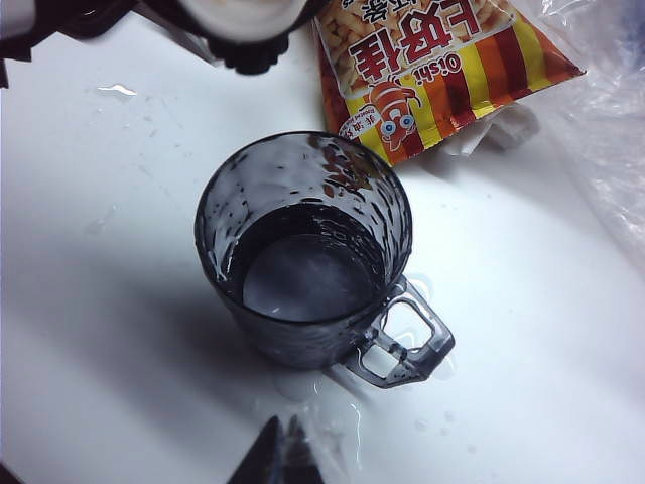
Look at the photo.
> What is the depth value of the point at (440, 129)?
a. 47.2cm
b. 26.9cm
b. 26.9cm
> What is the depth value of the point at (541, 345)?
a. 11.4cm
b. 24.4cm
b. 24.4cm
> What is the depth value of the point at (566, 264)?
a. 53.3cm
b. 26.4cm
b. 26.4cm
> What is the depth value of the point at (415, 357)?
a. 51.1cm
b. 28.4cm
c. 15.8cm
c. 15.8cm
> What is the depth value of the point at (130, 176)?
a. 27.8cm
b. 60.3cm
a. 27.8cm
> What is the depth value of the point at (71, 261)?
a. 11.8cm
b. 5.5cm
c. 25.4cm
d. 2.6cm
c. 25.4cm
